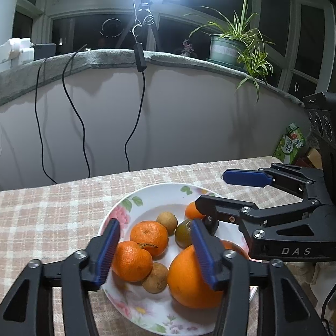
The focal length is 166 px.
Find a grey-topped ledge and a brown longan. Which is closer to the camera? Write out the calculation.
Grey-topped ledge: at (104, 59), depth ≈ 26.1 cm
Brown longan: at (167, 222), depth ≈ 17.5 cm
Compare the depths: 17.5 < 26.1
Closer: brown longan
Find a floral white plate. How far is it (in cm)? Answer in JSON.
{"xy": [159, 194], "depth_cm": 20.4}
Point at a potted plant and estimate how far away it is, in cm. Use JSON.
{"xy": [229, 51], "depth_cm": 36.0}
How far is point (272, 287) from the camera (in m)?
0.048
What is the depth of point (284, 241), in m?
0.069
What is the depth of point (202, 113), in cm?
43.3
